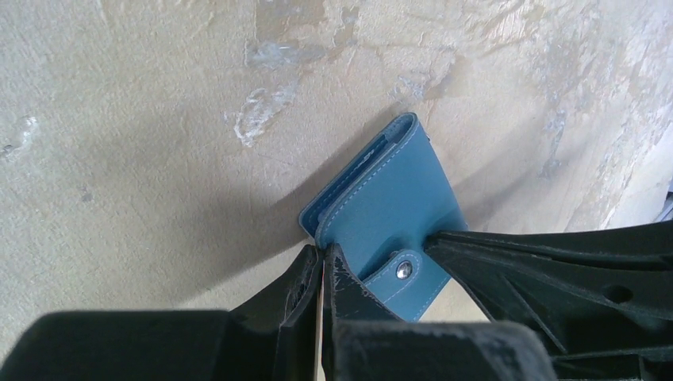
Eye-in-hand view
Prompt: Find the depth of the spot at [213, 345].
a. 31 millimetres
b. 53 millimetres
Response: a. 31 millimetres

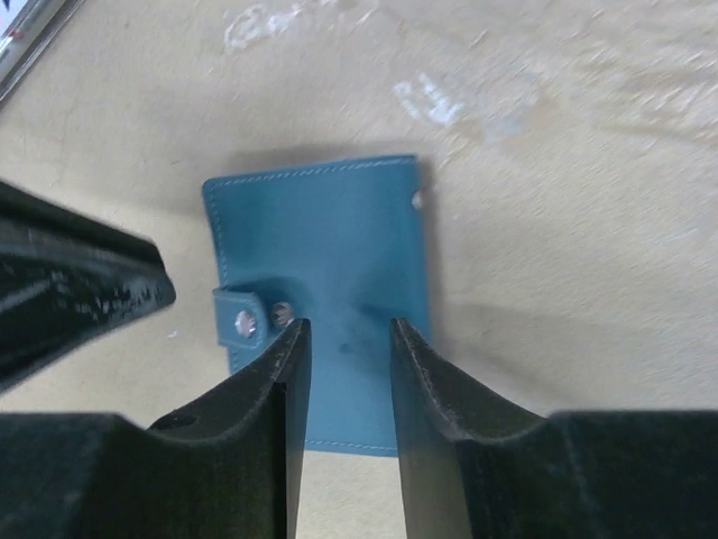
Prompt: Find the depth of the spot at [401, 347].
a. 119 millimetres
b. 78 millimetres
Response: a. 119 millimetres

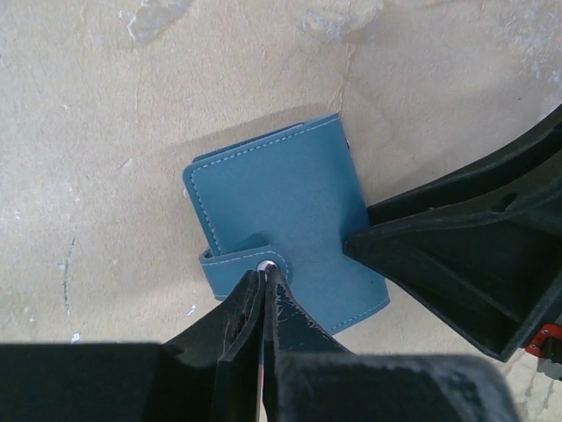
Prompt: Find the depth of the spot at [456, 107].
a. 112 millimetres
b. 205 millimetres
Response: b. 205 millimetres

